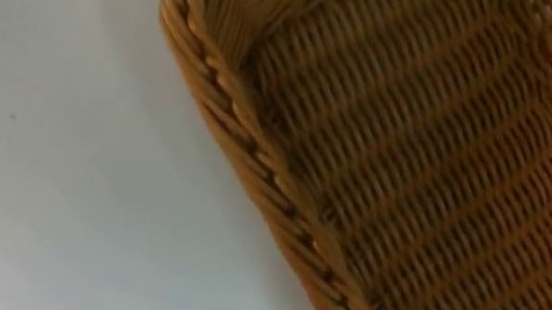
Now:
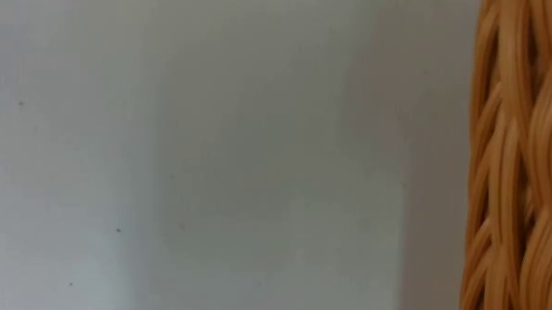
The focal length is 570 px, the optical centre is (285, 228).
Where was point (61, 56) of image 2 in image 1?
out of view
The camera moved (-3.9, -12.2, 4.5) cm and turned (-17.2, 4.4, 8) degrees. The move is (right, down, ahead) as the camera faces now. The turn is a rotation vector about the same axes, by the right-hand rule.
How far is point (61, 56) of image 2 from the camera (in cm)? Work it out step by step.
Match in image 1: out of view, so can't triangulate
Depth by eye ≈ 15.3 cm
